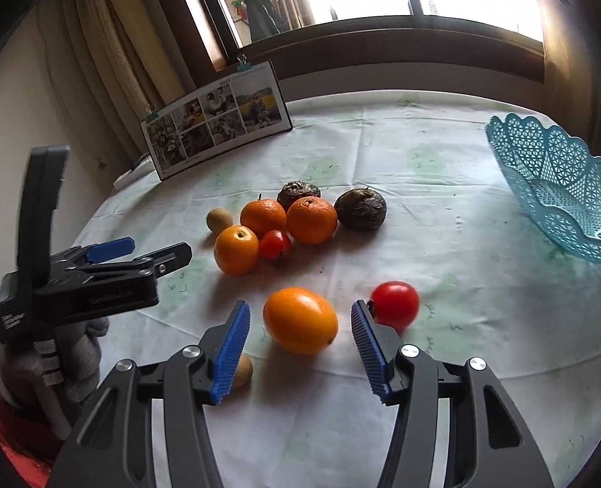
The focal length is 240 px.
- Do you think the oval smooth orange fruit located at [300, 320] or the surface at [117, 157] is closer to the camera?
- the oval smooth orange fruit located at [300, 320]
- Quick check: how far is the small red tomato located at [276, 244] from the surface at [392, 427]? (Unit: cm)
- approx. 14.2 centimetres
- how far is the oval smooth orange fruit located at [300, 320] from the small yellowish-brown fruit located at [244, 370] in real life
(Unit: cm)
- approx. 4.8 centimetres
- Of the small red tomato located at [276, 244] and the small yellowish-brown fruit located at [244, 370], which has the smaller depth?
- the small yellowish-brown fruit
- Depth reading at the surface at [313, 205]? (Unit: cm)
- approx. 17.6 centimetres
